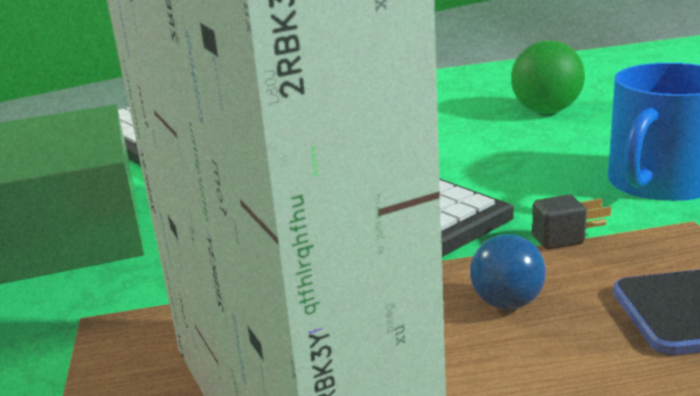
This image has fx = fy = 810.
Q1. Estimate the distance between the camera and the spot at [431, 247].
A1. 25.1 cm

Q2. What's the distance between the spot at [346, 385] and the plug at [565, 220]?
A2. 29.8 cm

Q3. Figure out whether the mug at [669, 129] or the ball at [508, 272] is nearer the camera.
A3. The ball

Q4. Is the plug at [565, 220] out past 20 cm from the camera?
A4. Yes

